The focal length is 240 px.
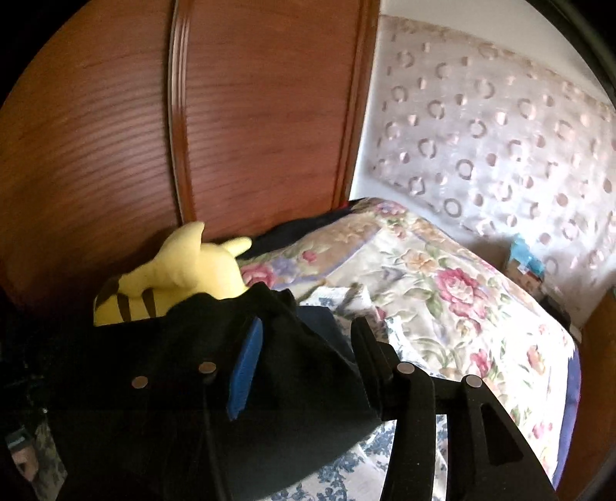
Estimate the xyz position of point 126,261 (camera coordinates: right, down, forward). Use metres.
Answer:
(-0.577, -0.003, 0.601)

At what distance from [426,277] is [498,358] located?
0.418m

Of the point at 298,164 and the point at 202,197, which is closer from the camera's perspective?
the point at 202,197

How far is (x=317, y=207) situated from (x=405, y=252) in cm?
46.8

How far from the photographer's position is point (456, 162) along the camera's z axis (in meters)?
1.185

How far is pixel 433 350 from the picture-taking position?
579mm

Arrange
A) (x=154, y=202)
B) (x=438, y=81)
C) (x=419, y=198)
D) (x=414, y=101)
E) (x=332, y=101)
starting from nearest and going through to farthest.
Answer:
1. (x=154, y=202)
2. (x=332, y=101)
3. (x=438, y=81)
4. (x=414, y=101)
5. (x=419, y=198)

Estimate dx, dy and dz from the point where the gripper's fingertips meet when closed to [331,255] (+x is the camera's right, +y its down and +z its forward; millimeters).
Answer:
(81, -58, 686)

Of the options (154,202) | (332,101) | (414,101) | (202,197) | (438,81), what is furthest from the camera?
(414,101)

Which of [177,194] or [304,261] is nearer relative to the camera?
[177,194]

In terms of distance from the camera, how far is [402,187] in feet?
5.140

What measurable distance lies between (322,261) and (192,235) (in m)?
0.416

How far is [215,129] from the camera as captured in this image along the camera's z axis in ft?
1.879

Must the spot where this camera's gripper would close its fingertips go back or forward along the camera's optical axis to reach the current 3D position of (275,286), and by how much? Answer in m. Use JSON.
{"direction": "forward", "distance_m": 0.546}

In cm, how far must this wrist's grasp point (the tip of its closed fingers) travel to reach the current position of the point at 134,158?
64.9

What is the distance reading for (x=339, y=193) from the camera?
119.6cm

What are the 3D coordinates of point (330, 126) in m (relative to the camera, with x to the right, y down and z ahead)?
(0.096, -0.567, 0.881)

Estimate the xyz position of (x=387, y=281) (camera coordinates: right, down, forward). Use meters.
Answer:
(0.270, 0.065, 0.779)

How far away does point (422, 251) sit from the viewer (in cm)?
93.3

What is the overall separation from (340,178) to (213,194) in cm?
65.8

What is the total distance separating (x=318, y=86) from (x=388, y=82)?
2.996 ft

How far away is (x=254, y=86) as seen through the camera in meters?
0.566

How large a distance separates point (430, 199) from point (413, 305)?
1.046 metres

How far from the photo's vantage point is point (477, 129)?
0.976 m

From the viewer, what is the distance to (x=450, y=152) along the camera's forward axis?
118.0 centimetres

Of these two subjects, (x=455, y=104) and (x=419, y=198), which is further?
(x=419, y=198)

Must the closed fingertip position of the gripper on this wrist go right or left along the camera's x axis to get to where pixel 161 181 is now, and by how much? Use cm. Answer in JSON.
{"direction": "left", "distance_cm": 41.7}
